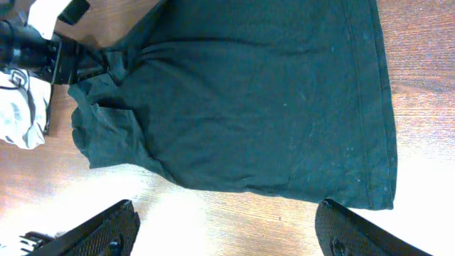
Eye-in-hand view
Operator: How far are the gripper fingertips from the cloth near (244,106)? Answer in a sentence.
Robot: I estimate 254 mm.
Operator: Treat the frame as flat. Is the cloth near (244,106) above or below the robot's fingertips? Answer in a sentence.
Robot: In the frame, the cloth near (244,106) is above the robot's fingertips.
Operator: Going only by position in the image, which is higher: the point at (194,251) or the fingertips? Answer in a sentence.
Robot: In the image, the fingertips appear higher than the point at (194,251).
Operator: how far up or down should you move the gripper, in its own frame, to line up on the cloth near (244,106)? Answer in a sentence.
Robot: It's 42 mm down.
